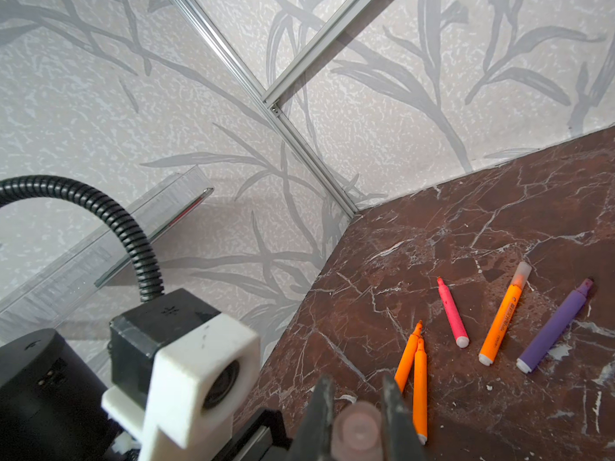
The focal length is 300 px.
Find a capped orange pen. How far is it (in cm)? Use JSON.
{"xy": [502, 320], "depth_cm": 34.6}
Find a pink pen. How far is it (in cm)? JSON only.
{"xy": [452, 316], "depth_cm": 39.4}
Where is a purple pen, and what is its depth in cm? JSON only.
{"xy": [555, 327], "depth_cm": 30.5}
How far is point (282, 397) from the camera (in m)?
0.523
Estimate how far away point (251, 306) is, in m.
0.714
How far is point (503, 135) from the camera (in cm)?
59.5
